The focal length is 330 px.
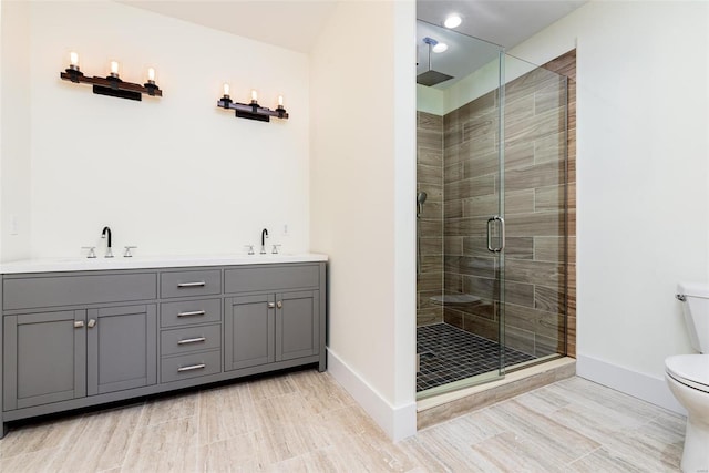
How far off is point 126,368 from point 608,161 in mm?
3218

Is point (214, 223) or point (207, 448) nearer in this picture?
point (207, 448)

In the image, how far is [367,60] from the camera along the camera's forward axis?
1888 mm

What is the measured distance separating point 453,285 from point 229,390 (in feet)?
6.61

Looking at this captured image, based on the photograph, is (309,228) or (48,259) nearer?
(48,259)

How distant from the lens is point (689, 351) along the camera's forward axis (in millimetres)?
1772

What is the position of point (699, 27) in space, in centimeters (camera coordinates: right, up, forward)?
(182, 111, 173)

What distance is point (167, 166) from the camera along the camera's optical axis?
7.93ft

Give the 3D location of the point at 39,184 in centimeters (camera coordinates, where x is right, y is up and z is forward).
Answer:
(-201, 33, 209)

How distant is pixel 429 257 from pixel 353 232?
3.88 ft

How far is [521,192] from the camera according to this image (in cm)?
263

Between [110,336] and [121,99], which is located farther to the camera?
[121,99]

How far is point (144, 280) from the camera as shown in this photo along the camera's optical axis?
1923mm

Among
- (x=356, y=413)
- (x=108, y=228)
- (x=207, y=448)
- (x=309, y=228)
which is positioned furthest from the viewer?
(x=309, y=228)

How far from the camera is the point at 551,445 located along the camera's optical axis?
5.04ft

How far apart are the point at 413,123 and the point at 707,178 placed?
61.5 inches

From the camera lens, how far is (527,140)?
102 inches

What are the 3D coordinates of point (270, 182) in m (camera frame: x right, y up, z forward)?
(-0.70, 0.46, 2.76)

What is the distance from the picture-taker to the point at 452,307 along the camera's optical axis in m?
3.01

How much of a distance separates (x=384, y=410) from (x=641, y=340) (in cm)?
163

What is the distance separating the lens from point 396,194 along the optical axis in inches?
64.3

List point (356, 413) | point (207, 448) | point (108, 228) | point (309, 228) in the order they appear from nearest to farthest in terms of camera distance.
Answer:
point (207, 448), point (356, 413), point (108, 228), point (309, 228)

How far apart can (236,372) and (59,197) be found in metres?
1.62
